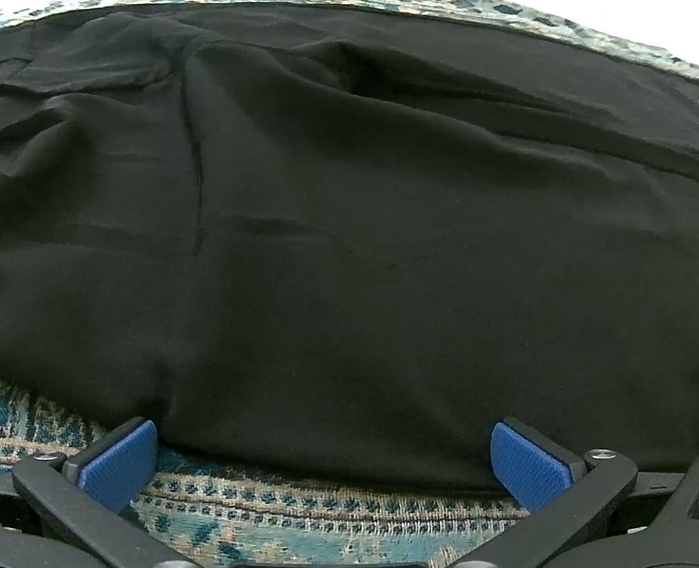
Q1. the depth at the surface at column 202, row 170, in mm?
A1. 208

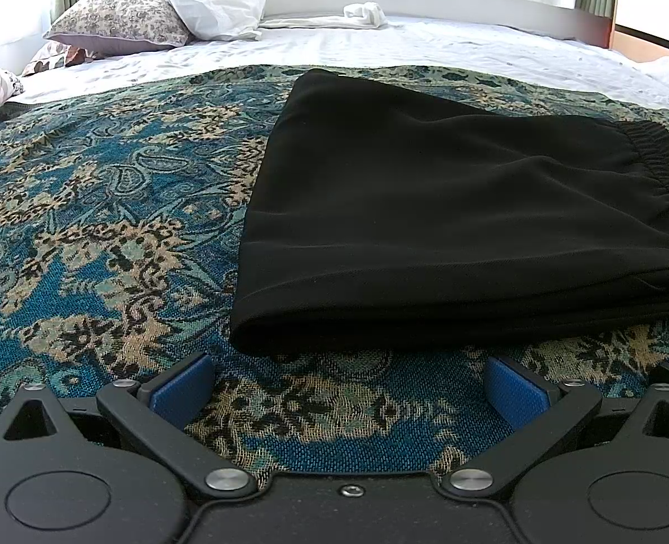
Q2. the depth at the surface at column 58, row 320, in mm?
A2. 165

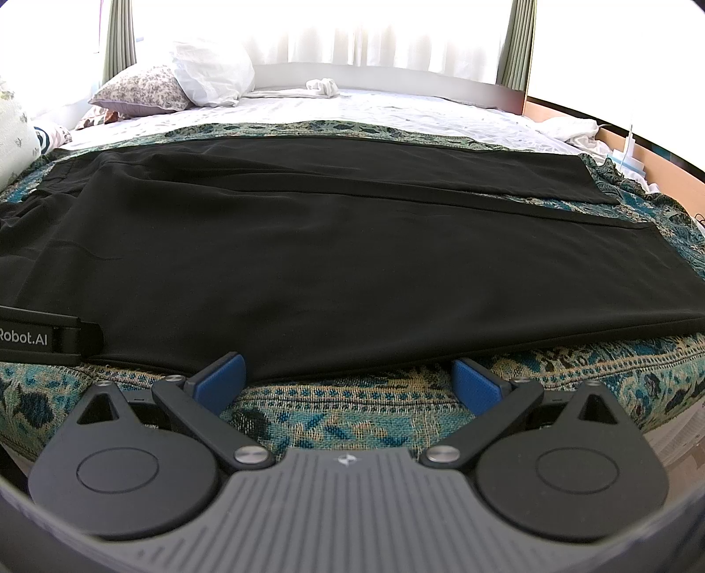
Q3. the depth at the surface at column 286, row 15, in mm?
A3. 1257

